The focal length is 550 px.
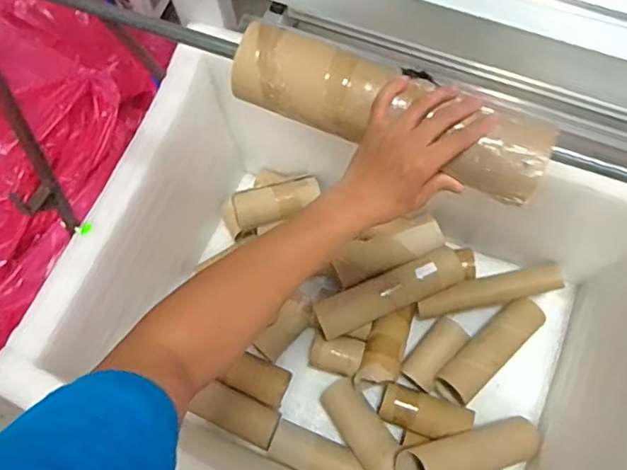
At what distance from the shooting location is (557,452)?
40.90 inches

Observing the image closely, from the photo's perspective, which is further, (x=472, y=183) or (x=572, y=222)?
(x=572, y=222)

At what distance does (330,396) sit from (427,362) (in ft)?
0.712

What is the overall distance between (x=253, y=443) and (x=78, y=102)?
32.79 inches

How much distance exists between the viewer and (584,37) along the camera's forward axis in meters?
0.949

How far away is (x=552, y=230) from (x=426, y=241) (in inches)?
11.88

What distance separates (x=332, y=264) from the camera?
1193 mm

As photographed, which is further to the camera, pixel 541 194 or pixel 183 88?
pixel 541 194

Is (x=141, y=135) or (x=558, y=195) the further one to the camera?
(x=558, y=195)

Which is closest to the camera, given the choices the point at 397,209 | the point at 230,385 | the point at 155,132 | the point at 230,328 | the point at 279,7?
the point at 230,328

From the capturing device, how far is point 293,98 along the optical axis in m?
0.514

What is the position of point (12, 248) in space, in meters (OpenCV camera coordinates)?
(-0.678, 0.031, 1.245)

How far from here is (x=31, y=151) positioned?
2.444 ft

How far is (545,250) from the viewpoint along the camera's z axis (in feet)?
4.022

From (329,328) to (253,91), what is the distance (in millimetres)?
719

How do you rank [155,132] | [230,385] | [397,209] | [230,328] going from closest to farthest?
[230,328], [397,209], [155,132], [230,385]

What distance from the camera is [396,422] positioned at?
111.9 centimetres

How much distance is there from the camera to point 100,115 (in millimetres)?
1270

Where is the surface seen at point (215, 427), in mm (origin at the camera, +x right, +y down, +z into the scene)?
(-198, 389, 1116)

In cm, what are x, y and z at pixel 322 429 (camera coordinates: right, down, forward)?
(1.9, 41.6, 118.5)

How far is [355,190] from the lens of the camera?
46.9 cm

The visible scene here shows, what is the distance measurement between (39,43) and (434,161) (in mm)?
1229

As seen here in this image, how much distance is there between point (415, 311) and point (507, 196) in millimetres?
727
